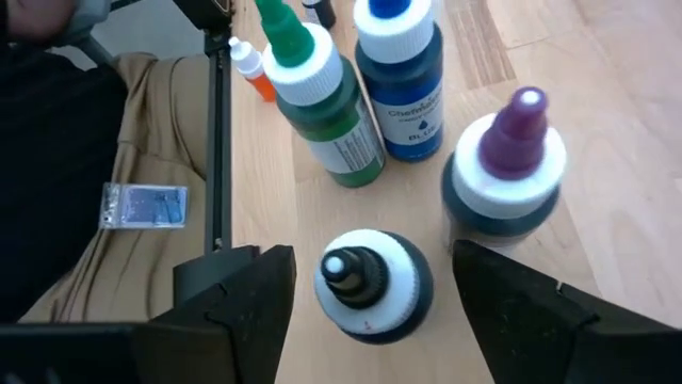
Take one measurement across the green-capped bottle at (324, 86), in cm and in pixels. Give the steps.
Real size ≈ 3.3 cm
Edge pixels: (277, 105), (355, 75)
Apparent size = sqrt((355 - 277)^2 + (105 - 75)^2) = 84 px
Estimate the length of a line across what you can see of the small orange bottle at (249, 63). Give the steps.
Real size ≈ 4.6 cm
Edge pixels: (236, 37), (268, 101)
Apparent size = sqrt((268 - 236)^2 + (101 - 37)^2) = 72 px
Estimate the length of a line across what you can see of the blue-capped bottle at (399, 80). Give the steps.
Real size ≈ 3.2 cm
Edge pixels: (364, 81), (441, 80)
Apparent size = sqrt((441 - 364)^2 + (81 - 80)^2) = 77 px
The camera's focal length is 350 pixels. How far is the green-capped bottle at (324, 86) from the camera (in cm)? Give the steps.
Distance from the camera = focal length * real size / apparent size = 350 * 3.3 / 84 = 13.8 cm
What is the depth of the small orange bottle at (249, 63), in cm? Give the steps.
Distance from the camera = focal length * real size / apparent size = 350 * 4.6 / 72 = 22.4 cm
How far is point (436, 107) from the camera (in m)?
0.157
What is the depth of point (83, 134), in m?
0.482
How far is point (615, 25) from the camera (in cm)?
19.4
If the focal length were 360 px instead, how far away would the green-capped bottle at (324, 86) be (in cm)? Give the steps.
Distance from the camera = focal length * real size / apparent size = 360 * 3.3 / 84 = 14.1 cm
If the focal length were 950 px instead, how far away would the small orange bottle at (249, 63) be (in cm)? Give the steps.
Distance from the camera = focal length * real size / apparent size = 950 * 4.6 / 72 = 60.7 cm
